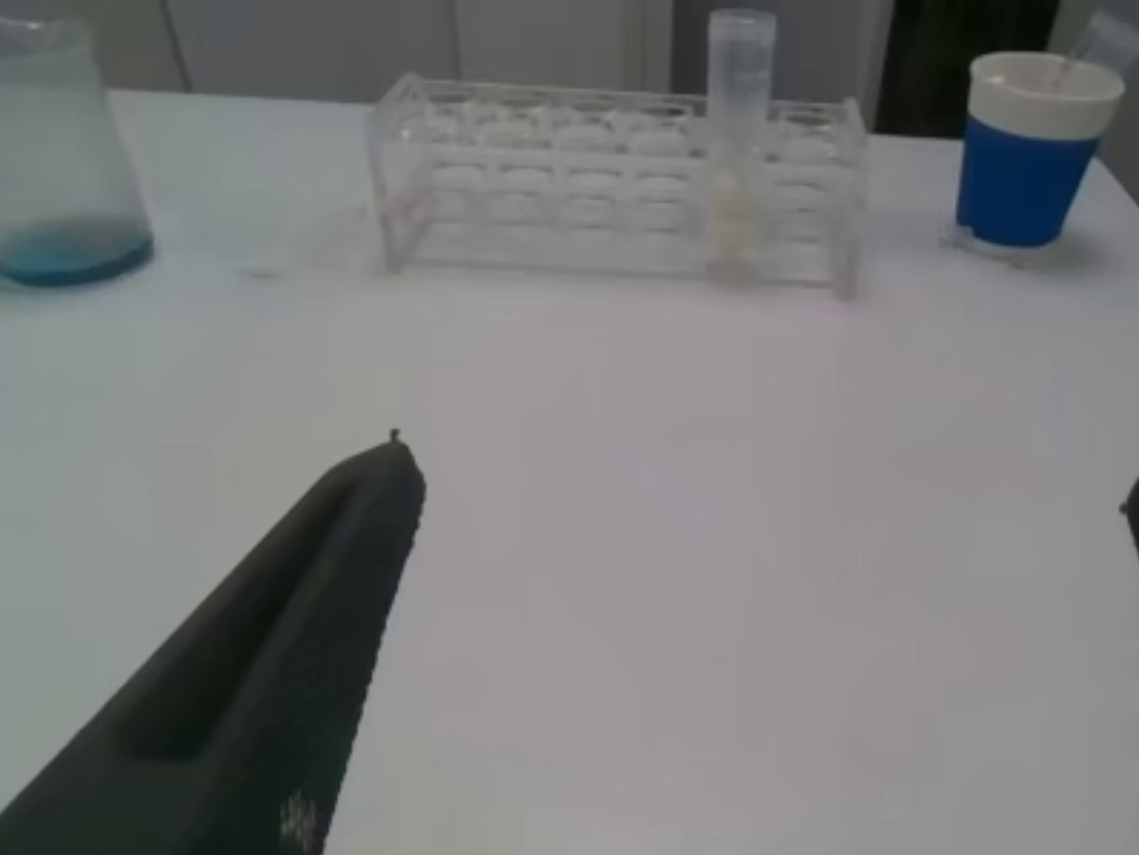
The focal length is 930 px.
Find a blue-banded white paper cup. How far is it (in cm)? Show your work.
Location: (1043, 95)
Endpoints: (966, 147), (1088, 160)
Apparent span = √((1088 − 966)² + (160 − 147)²) = 123 px
Physical span ≈ 6.2 cm
Distance = focal length × physical span / apparent span = 930 × 6.2 / 123 = 46.9 cm
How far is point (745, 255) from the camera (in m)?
0.478
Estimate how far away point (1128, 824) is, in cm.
25.2
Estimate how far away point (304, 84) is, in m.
1.333
